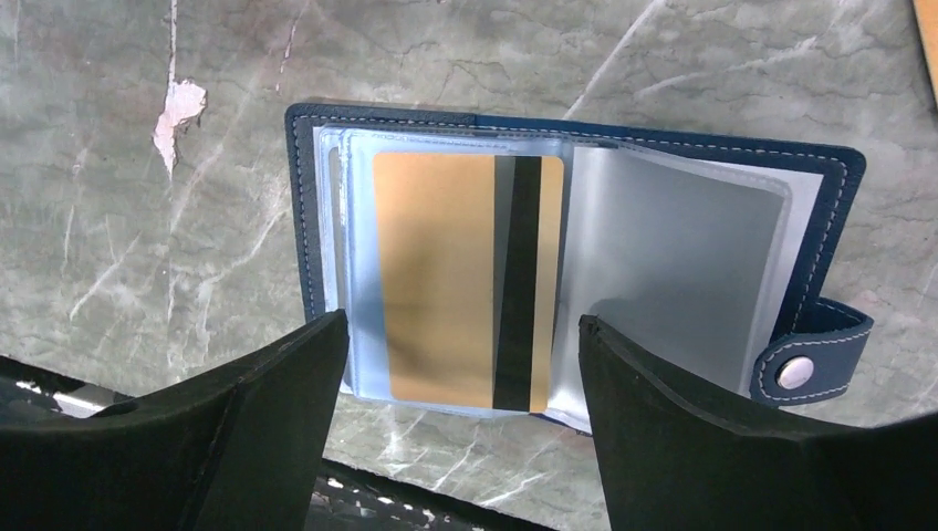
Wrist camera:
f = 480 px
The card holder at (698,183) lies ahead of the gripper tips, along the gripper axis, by 0.6 inches.
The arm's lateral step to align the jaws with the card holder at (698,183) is 2.5 inches to the right.
